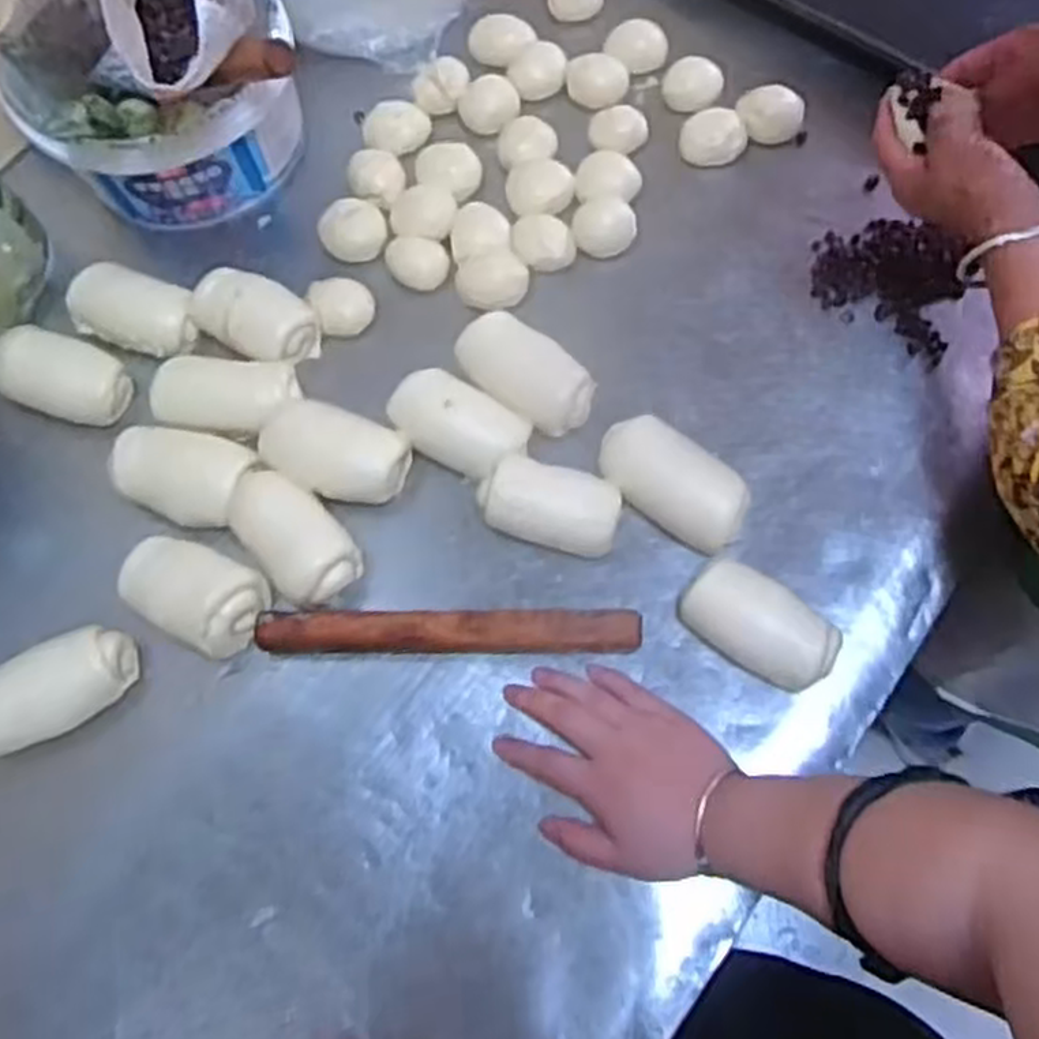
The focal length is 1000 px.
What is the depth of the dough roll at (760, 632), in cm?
62.9
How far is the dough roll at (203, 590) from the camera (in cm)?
64.5
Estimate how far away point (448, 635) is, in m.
0.623
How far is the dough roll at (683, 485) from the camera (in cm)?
66.7
